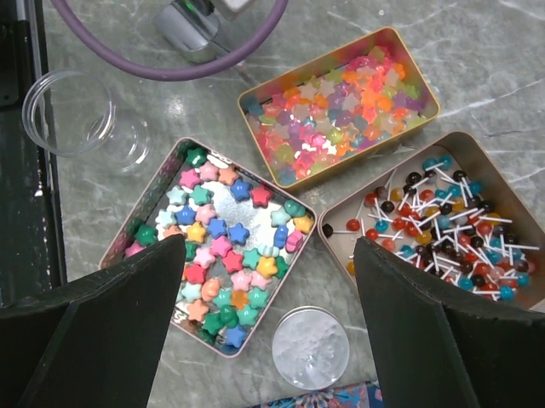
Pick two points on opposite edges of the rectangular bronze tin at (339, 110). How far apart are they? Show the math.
True size ≈ 12.0 cm
Opposite edges: (314, 60), (363, 156)
Size in pixels = √((363 - 314)² + (156 - 60)²) = 108 px
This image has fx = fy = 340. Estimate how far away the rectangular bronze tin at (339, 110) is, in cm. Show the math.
Distance from the camera = focal length × true size / size in pixels = 340 × 12.0 / 108 = 37.8 cm
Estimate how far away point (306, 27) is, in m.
0.42
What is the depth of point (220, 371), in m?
0.37
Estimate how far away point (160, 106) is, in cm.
41.2
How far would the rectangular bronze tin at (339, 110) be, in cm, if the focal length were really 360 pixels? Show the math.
Distance from the camera = focal length × true size / size in pixels = 360 × 12.0 / 108 = 40.0 cm
